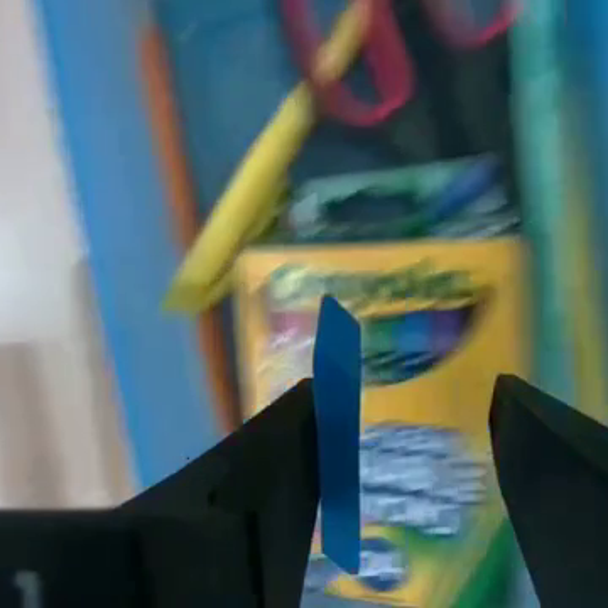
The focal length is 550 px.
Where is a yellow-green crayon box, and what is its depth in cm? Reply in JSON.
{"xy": [394, 380], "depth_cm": 13.4}
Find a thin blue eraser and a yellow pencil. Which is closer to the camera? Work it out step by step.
Thin blue eraser: pixel (338, 424), depth ≈ 9.3 cm
Yellow pencil: pixel (247, 188), depth ≈ 16.2 cm
Comparison: 9.3 < 16.2
Closer to the camera: thin blue eraser
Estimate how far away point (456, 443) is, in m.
0.132
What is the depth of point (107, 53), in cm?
17.5
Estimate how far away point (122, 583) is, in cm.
3.6
